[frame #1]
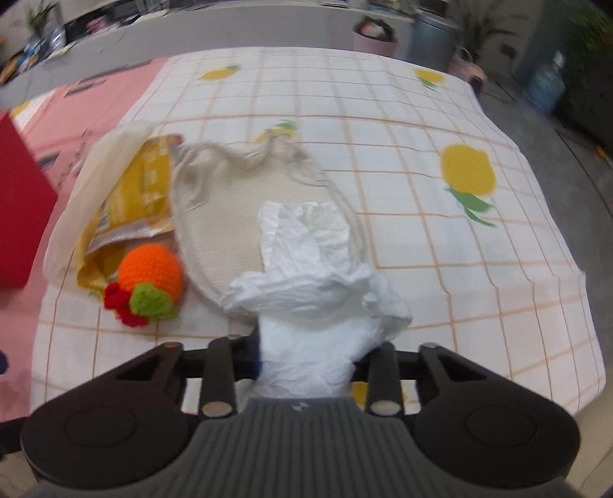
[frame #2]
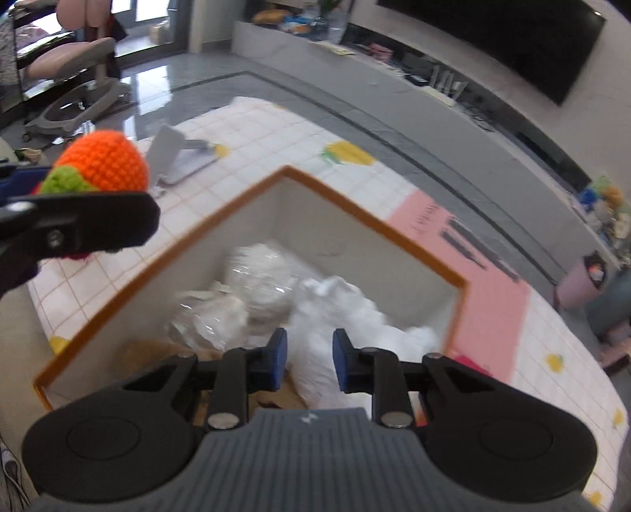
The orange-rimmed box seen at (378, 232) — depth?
0.266 m from the camera.
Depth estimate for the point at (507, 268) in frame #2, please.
0.441 m from the camera.
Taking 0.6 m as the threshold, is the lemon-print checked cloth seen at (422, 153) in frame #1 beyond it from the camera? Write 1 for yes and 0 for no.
0
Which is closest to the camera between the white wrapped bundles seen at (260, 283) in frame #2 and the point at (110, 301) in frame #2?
Pretty sure it's the point at (110, 301) in frame #2.
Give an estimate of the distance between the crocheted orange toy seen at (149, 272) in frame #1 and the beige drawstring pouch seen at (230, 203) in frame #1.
roughly 0.083 m
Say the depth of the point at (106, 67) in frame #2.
1.019 m or so.
